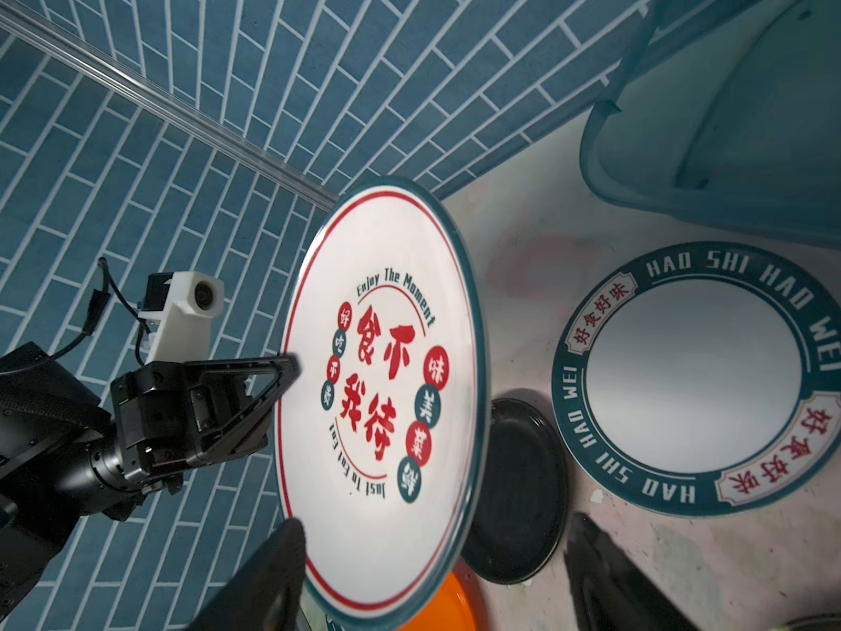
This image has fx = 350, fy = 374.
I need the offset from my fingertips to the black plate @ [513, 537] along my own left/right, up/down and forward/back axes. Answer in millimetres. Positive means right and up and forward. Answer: 79, -213, 144
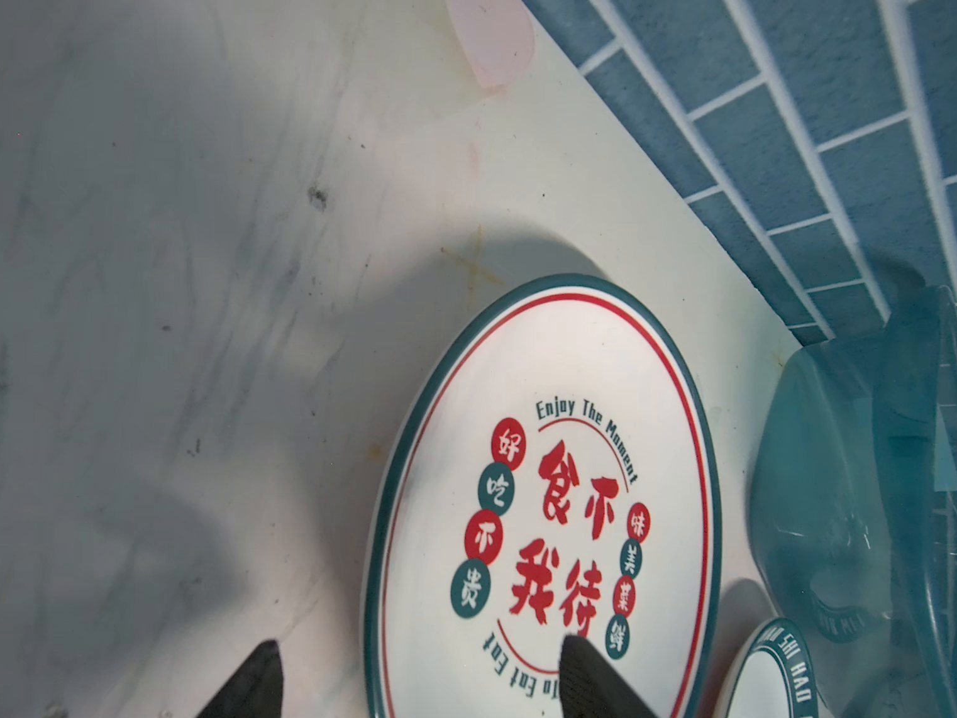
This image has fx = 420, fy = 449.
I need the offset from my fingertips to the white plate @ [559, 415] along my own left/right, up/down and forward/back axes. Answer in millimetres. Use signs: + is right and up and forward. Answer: 60, 7, 96
